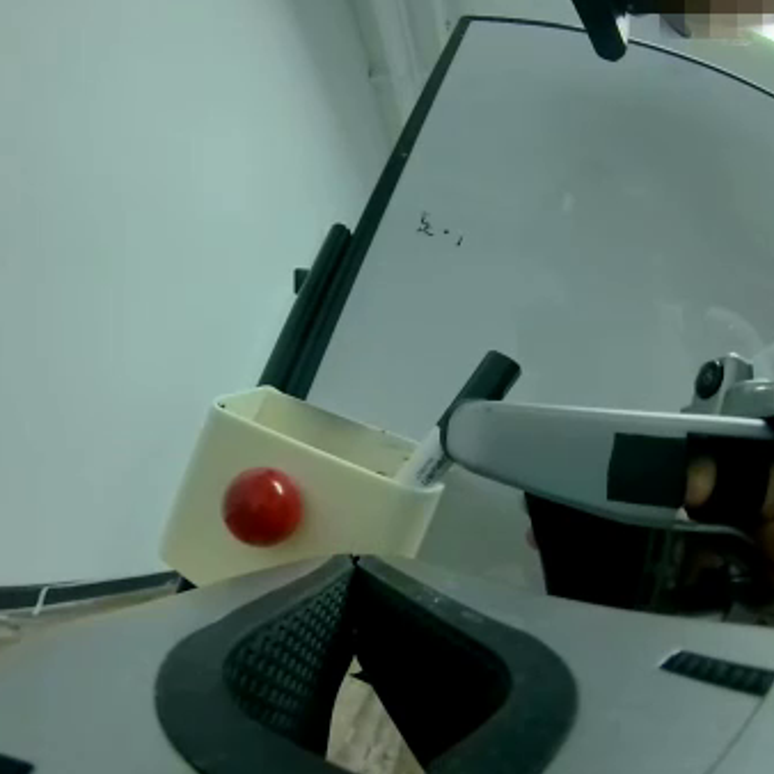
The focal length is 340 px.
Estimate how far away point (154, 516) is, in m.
1.374
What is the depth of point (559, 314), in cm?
24.0
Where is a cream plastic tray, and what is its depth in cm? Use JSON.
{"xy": [305, 470], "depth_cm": 14.0}
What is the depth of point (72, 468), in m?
1.019
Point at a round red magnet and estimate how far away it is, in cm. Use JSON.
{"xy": [264, 502], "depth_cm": 12.0}
